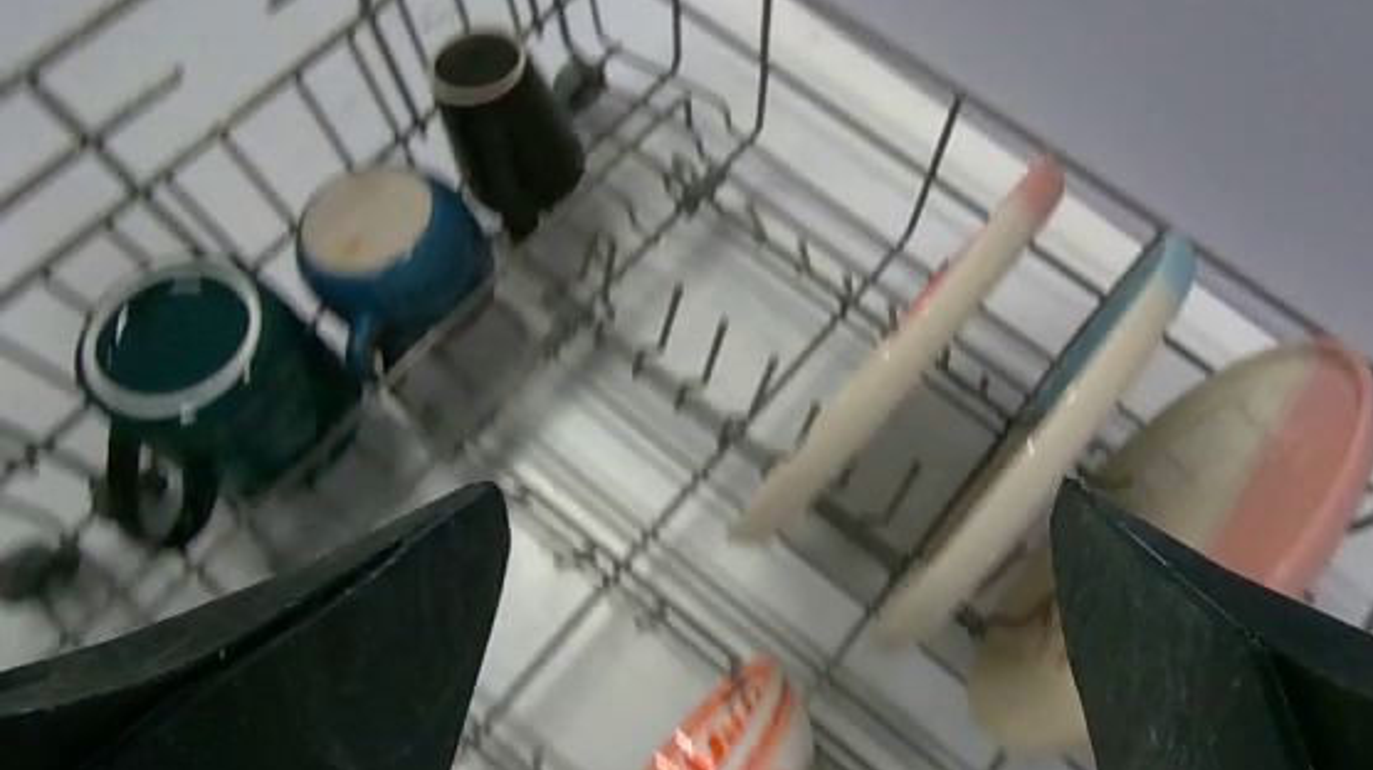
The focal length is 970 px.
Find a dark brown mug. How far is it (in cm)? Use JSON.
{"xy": [507, 124], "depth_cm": 47.4}
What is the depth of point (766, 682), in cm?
38.6
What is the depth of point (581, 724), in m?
0.464
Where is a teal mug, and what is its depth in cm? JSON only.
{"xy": [211, 378], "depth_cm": 38.8}
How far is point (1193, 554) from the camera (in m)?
0.107
